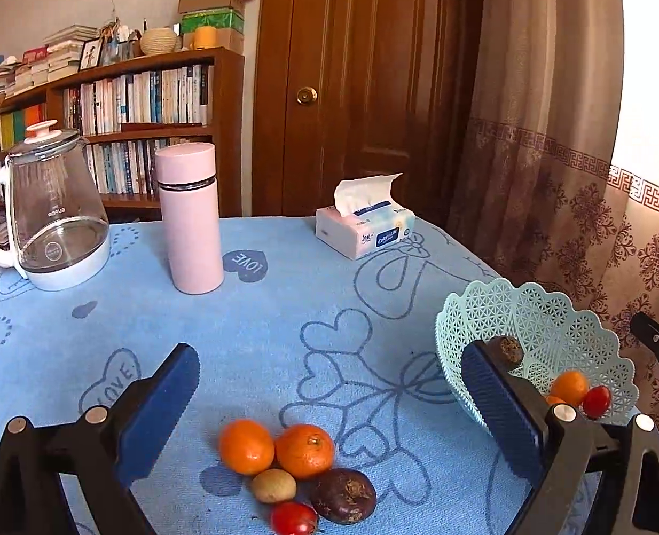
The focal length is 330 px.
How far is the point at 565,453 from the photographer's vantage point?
0.161 feet

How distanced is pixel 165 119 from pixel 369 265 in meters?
0.979

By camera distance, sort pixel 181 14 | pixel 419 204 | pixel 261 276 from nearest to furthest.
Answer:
pixel 261 276 → pixel 181 14 → pixel 419 204

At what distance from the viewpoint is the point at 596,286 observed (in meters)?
0.602

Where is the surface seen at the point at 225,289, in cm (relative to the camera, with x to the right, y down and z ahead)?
(-12.2, 2.7, 37.1)

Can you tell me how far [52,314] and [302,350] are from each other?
0.967 ft

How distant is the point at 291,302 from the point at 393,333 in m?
0.115

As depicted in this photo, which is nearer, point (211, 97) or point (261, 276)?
point (261, 276)

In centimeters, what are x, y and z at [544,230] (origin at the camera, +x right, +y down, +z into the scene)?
(63.1, -10.1, 80.9)

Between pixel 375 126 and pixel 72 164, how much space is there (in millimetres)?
1057

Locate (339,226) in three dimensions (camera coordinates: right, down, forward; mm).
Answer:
(14, -57, 454)

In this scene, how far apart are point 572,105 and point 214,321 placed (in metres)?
0.958

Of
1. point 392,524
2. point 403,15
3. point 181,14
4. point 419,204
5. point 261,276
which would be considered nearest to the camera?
point 392,524

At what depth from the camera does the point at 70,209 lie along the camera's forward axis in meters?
0.315

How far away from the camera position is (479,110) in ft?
2.894

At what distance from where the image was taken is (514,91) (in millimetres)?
710

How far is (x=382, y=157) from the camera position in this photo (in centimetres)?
120.3

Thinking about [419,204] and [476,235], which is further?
[419,204]

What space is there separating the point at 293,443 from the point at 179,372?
128mm

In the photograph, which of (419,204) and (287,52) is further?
(419,204)

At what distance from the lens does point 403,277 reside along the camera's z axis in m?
0.417

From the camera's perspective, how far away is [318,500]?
0.161 meters

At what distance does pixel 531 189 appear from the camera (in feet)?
2.509
